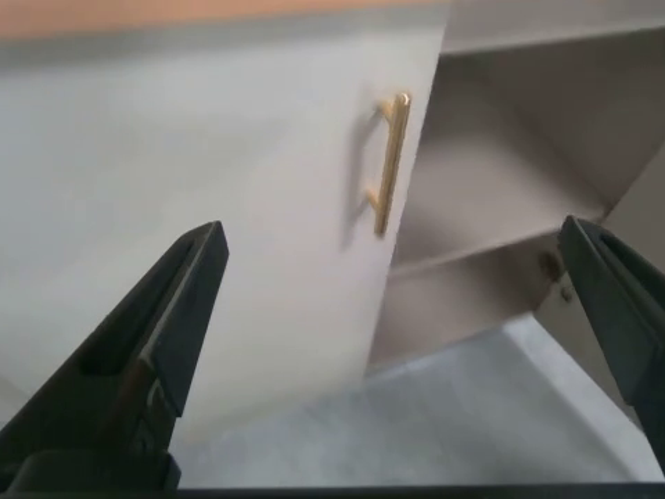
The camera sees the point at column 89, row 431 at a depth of 6.7 cm.
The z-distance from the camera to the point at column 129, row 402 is 7.4 cm.
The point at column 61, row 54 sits 20.5 cm from the camera.
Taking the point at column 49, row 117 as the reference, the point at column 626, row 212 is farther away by 37.6 cm.
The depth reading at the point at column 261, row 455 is 76.0 cm.
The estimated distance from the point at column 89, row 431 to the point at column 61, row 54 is 19.6 cm.
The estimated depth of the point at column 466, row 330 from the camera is 79.2 cm.
